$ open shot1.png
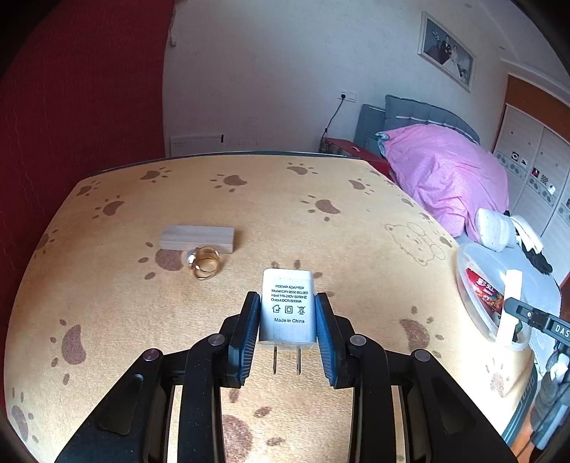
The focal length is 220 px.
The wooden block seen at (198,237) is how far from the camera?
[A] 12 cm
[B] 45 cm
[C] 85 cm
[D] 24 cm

D

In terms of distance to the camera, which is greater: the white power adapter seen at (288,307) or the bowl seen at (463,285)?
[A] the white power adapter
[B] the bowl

B

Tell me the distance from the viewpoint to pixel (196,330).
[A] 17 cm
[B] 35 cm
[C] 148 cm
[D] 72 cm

A

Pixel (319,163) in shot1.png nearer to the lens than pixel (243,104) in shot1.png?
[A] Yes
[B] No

A

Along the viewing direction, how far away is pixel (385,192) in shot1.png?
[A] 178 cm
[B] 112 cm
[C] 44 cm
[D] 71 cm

C

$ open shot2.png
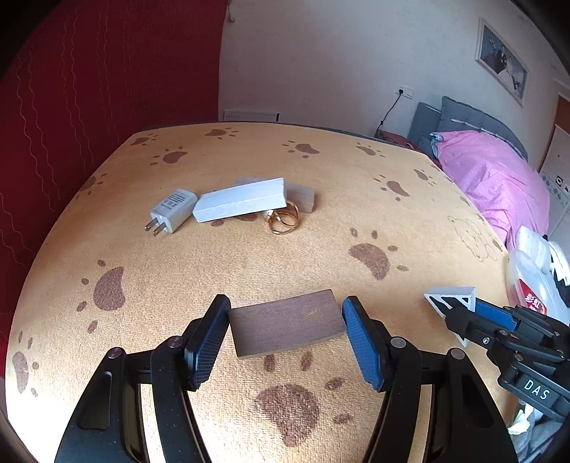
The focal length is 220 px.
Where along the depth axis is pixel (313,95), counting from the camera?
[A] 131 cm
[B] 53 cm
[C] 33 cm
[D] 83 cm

A

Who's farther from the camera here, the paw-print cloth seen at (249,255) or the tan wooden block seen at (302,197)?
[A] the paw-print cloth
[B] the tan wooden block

B

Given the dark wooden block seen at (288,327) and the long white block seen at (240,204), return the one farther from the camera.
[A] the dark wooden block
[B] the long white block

B

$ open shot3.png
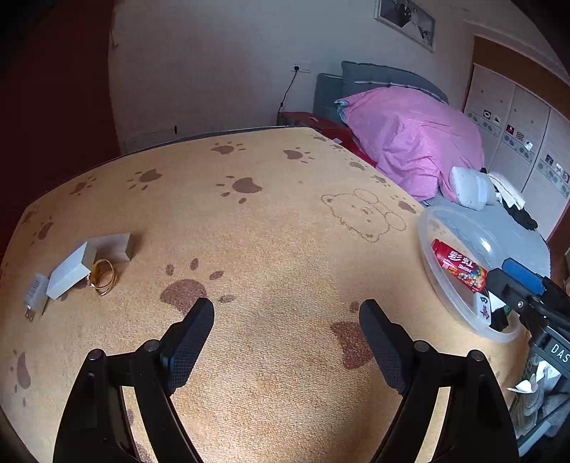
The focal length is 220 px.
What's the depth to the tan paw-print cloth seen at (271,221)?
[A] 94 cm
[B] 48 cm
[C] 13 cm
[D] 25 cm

D

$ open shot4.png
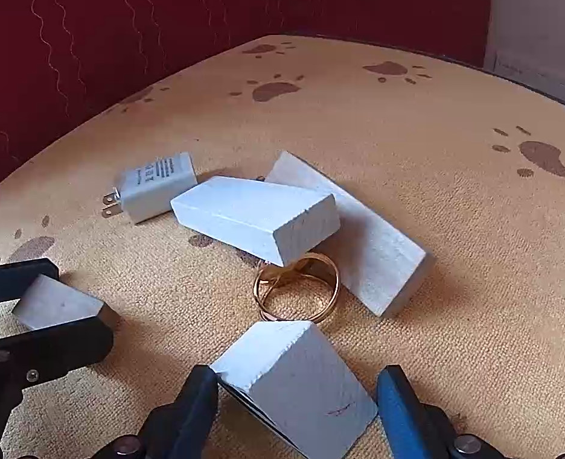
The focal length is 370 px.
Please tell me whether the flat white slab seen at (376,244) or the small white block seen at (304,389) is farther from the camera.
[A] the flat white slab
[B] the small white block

A

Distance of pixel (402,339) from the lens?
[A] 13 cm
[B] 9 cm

A

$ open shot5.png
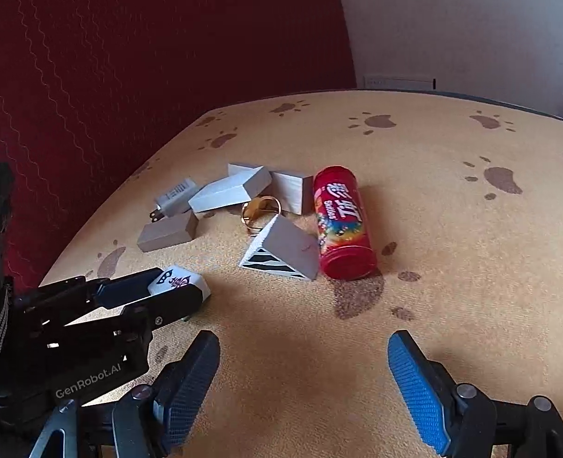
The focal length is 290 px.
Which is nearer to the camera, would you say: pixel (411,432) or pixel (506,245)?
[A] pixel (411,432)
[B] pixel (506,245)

A

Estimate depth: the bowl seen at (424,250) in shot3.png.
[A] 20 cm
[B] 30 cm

A

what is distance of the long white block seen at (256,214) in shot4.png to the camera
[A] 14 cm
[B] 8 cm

A

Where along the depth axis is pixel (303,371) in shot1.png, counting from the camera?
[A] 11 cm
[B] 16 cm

B

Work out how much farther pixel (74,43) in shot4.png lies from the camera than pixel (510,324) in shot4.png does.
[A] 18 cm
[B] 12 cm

A

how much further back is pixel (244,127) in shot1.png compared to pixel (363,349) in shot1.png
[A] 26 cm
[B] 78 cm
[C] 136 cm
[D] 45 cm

C

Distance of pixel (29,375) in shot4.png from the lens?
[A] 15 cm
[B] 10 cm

B

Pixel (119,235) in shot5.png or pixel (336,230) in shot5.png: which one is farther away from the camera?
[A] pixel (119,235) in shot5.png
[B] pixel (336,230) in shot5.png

A

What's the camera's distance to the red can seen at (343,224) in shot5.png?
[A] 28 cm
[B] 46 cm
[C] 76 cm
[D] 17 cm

D

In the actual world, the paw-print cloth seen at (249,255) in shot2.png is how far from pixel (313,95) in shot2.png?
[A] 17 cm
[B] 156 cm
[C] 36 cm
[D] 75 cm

B

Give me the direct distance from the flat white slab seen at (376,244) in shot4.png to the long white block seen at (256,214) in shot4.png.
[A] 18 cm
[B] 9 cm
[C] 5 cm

C

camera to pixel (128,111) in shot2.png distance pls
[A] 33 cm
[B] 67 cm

A

